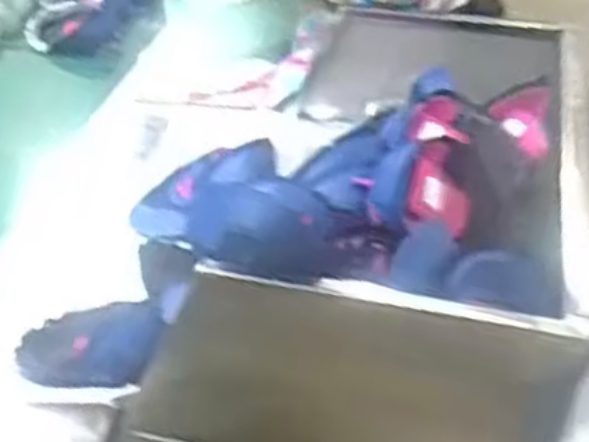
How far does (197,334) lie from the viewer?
94.0cm

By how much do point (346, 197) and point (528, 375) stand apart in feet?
0.969

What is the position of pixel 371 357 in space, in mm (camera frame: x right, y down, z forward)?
(72, 128, 940)

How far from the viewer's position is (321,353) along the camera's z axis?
37.26 inches

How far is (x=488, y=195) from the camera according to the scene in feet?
3.885

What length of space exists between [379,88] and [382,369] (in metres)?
0.646

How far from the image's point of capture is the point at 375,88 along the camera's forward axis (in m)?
1.493

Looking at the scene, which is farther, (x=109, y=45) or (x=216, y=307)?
(x=109, y=45)

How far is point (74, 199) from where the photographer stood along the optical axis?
138.9cm

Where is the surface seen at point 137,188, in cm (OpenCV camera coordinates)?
(-22.8, -4.8, 143.7)

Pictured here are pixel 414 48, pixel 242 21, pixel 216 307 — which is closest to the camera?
pixel 216 307

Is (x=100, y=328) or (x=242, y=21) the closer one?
(x=100, y=328)

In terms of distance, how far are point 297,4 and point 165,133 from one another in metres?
0.361

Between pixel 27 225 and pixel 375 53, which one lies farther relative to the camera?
pixel 375 53

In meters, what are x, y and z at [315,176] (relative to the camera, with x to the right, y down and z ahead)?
(0.023, -0.049, 1.118)

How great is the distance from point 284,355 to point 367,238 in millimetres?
186

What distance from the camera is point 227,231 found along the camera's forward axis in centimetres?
88.5

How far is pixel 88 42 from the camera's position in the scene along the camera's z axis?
1893 millimetres

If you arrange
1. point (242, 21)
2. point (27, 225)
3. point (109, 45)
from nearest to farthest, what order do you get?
1. point (27, 225)
2. point (242, 21)
3. point (109, 45)

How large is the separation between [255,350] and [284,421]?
0.080m

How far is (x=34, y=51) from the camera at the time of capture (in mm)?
1894

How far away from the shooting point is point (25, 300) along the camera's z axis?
3.978ft

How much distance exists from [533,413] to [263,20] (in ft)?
3.298
